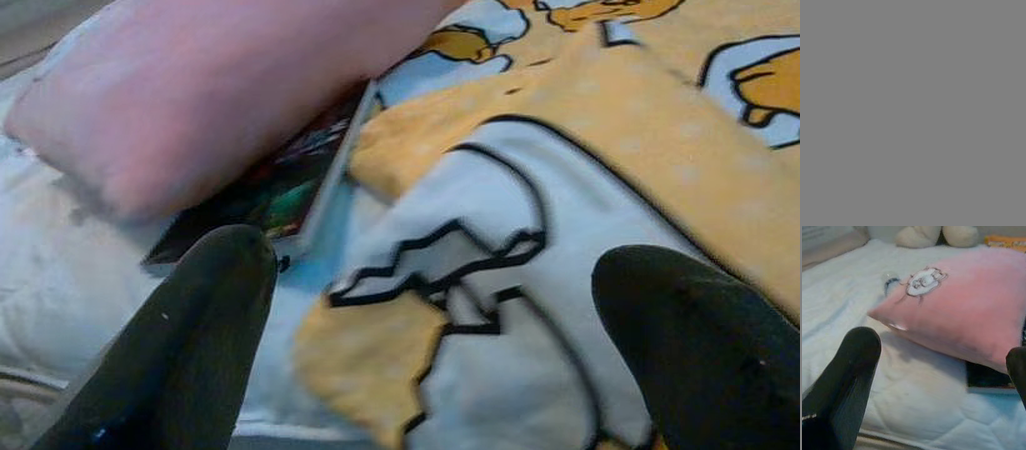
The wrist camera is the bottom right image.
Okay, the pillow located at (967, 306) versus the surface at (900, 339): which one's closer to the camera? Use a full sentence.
The pillow located at (967, 306) and the surface at (900, 339) differ in depth, and the closer of them is the pillow located at (967, 306).
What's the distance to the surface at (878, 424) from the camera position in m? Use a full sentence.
The surface at (878, 424) is at a depth of 0.332 meters.
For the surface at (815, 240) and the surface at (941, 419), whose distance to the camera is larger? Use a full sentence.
Measured from the camera, the farther of the surface at (815, 240) and the surface at (941, 419) is the surface at (815, 240).
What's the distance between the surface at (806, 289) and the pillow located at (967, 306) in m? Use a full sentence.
Taking depth into account, the surface at (806, 289) and the pillow located at (967, 306) are 0.577 meters apart.
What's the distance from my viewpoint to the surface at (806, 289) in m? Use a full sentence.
The surface at (806, 289) sits 0.691 meters from the camera.
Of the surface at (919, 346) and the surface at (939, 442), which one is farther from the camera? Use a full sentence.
Of the surface at (939, 442) and the surface at (919, 346), the more distant from the viewpoint is the surface at (919, 346).
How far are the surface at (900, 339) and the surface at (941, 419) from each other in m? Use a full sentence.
The estimated distance from the surface at (941, 419) to the surface at (900, 339) is 0.176 meters.
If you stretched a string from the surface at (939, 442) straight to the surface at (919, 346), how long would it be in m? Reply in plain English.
Straight-line distance, the surface at (939, 442) to the surface at (919, 346): 0.169 meters.
